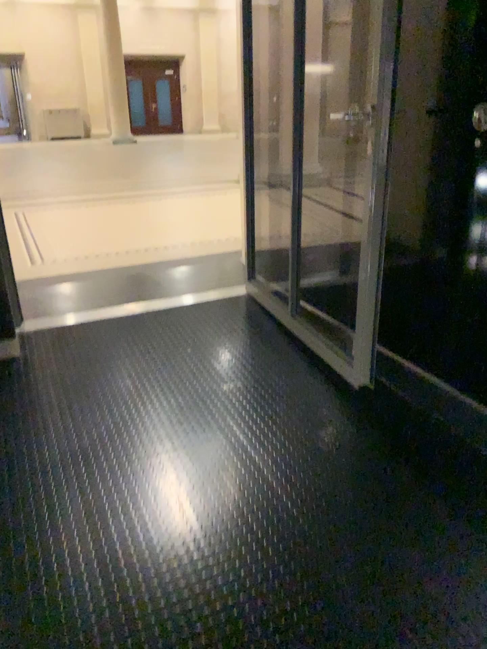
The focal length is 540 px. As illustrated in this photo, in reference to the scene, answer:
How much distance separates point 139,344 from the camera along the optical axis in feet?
9.09

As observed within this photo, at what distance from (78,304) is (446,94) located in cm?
233

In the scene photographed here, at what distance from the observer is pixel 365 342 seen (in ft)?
6.79

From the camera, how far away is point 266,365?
255 cm

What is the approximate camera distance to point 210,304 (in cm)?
329

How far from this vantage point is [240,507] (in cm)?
171

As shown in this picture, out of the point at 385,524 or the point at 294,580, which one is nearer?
the point at 294,580

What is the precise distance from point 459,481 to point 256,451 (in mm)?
696

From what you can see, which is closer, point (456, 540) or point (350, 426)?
point (456, 540)

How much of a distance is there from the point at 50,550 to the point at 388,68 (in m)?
1.84

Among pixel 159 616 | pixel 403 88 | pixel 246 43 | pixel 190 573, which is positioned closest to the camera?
pixel 159 616

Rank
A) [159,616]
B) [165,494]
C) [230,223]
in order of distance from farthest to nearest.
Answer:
1. [230,223]
2. [165,494]
3. [159,616]

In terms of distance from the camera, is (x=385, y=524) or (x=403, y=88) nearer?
(x=385, y=524)

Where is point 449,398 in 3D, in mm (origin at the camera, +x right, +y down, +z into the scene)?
(799, 312, 2086)

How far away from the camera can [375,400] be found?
7.39ft

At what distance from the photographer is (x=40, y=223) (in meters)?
4.52

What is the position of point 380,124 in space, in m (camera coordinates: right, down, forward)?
(0.47, -0.66, 1.84)

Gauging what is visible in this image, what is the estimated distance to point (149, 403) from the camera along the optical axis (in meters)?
2.25

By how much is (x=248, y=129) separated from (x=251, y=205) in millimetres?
424

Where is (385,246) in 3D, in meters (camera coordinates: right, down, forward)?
(0.58, -0.29, 2.18)

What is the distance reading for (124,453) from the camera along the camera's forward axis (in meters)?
1.95

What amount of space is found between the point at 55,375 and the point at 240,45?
203cm

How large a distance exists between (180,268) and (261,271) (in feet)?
2.64
